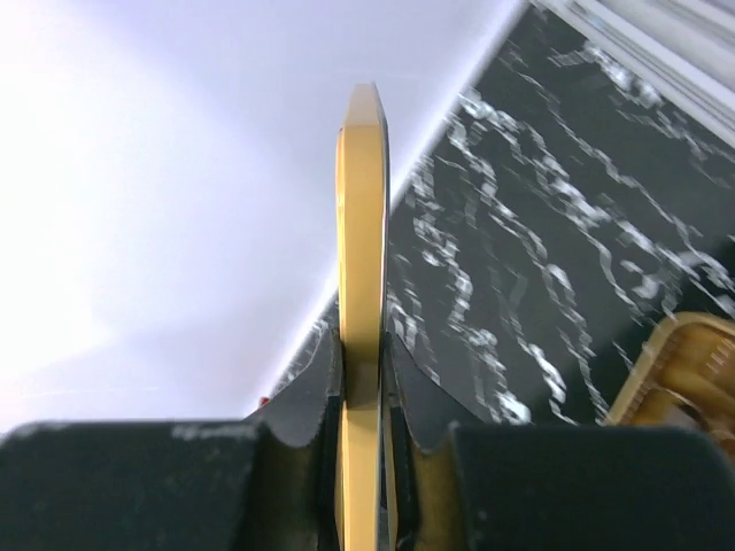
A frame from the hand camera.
Query: Distance from the jaw tips to the gold compartmented box @ (680, 385) along the approach axis?
A) 2cm
B) 1cm
C) 4cm
Result: C
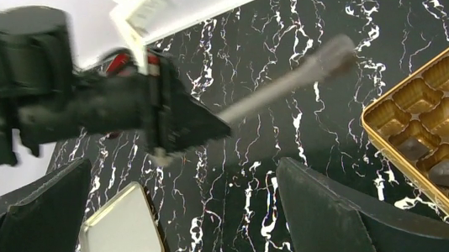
Query: Distance from the jaw tips to the gold compartmented box @ (408, 123) along the approach axis?
A) 11cm
B) 19cm
Result: B
